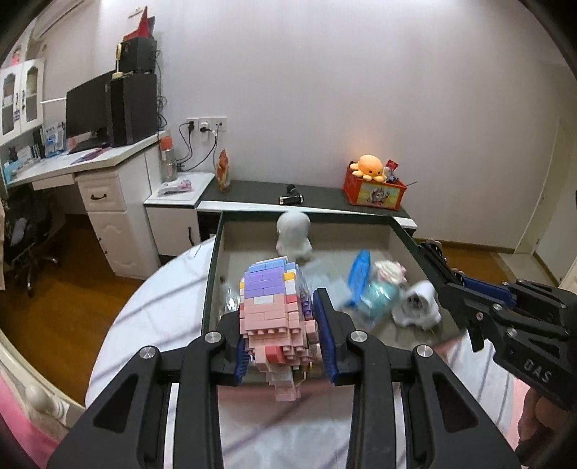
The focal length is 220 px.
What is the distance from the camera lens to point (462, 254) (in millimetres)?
1628

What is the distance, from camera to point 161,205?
97.7 cm

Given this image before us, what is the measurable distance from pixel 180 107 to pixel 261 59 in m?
0.538

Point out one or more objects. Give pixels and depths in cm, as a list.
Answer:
- open dark-rimmed box (213, 274): 22.4 cm
- white figurine (294, 233): 28.9 cm
- small white toy (418, 303): 22.4 cm
- round white-clothed table (152, 318): 21.4 cm
- teal toy (381, 294): 21.5 cm
- dark shelf (317, 195): 123.3 cm

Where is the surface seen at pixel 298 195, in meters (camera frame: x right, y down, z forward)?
(0.080, -0.216, 1.126)

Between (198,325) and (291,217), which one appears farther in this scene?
(291,217)

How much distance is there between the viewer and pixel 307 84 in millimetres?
991

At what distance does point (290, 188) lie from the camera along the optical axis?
1.212 metres

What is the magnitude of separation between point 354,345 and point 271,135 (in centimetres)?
126.1

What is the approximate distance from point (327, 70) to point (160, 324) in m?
1.298

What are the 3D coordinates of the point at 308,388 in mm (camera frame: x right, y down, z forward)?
(20, 116, 143)

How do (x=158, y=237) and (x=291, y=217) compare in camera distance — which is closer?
(x=291, y=217)

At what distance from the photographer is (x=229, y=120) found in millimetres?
1105

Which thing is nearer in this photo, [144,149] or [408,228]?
[144,149]

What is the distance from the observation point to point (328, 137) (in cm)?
117.5

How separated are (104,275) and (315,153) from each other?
1536mm

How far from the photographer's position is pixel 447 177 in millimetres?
1283

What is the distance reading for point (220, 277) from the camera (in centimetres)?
25.8
